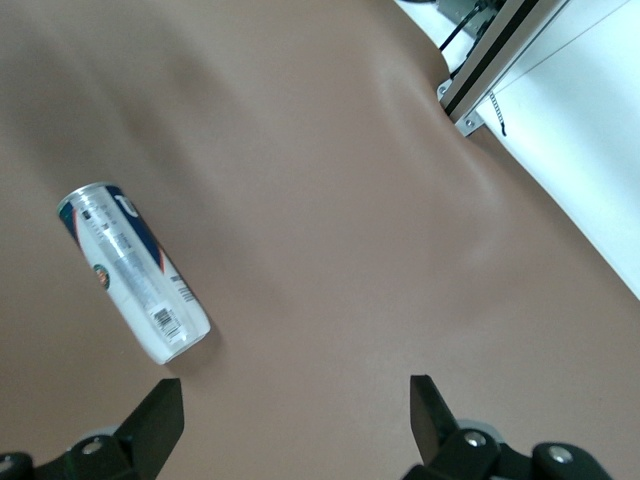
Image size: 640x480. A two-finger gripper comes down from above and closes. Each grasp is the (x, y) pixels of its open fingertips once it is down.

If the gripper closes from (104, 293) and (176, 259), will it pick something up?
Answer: Yes

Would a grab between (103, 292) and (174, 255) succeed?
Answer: Yes

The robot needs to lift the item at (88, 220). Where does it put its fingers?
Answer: [[103, 292], [170, 248]]

